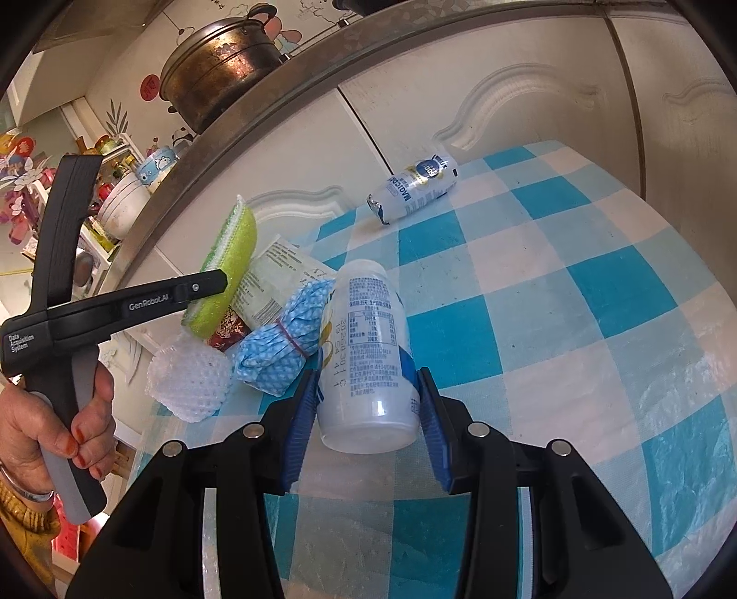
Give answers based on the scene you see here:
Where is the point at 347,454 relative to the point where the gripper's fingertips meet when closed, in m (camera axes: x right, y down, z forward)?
(-0.014, 0.043, 0.007)

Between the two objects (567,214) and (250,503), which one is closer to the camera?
(250,503)

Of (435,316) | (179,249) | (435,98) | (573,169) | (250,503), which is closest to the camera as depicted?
(250,503)

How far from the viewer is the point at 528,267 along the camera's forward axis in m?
0.158

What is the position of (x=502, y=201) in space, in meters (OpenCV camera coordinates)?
(0.114, -0.089, 0.215)

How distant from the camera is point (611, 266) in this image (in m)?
0.123

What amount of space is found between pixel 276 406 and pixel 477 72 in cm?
37.0

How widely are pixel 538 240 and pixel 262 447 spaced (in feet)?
0.638

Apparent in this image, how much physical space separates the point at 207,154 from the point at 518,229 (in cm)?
35.9

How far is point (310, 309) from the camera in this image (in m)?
0.182

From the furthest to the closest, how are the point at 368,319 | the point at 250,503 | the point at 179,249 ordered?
the point at 179,249 → the point at 368,319 → the point at 250,503

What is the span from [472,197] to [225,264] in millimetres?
227

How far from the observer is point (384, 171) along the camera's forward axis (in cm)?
33.1

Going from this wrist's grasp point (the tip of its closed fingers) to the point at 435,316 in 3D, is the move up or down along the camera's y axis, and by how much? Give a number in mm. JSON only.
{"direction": "up", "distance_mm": 29}

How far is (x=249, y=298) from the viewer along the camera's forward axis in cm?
25.4

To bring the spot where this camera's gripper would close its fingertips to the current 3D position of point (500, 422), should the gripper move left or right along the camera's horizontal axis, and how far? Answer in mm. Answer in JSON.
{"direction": "right", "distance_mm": 57}

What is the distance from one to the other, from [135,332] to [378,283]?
80.7 cm

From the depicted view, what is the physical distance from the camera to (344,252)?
0.286 meters

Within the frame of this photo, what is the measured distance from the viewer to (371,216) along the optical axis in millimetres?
315

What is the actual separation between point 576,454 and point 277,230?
41.6cm

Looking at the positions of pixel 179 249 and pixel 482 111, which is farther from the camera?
pixel 179 249

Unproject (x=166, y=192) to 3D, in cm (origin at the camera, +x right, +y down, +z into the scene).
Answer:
(-29.7, -16.4, 30.9)

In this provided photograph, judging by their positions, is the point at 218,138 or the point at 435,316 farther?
the point at 218,138

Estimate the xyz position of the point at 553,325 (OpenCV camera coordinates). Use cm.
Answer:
(9.5, 1.0, 12.5)

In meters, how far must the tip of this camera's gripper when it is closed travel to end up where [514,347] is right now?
0.074

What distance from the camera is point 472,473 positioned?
0.063 m

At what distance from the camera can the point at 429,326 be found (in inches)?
6.64
